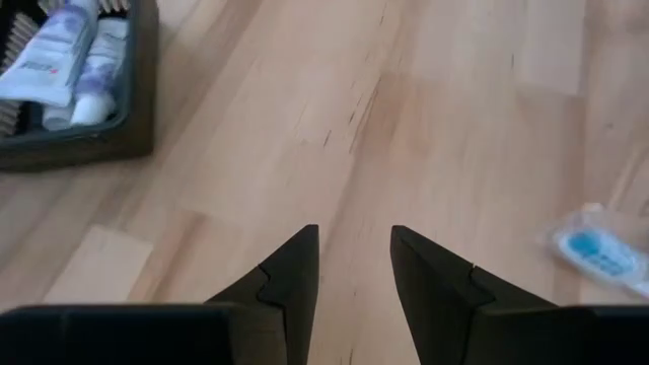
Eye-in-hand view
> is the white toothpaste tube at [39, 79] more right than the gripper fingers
no
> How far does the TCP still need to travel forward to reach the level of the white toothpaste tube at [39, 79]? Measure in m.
0.106
